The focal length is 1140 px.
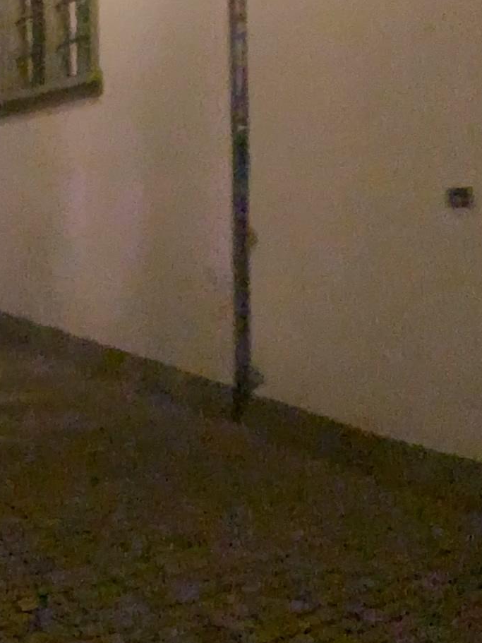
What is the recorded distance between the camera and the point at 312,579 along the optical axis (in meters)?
3.87

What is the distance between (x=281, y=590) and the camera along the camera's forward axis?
3.79 m

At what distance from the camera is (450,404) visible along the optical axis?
4.72 metres

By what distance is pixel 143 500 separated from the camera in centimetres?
465

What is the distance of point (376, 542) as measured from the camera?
4.16 m

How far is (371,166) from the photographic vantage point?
16.3 feet

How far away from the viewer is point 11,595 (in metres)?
3.69
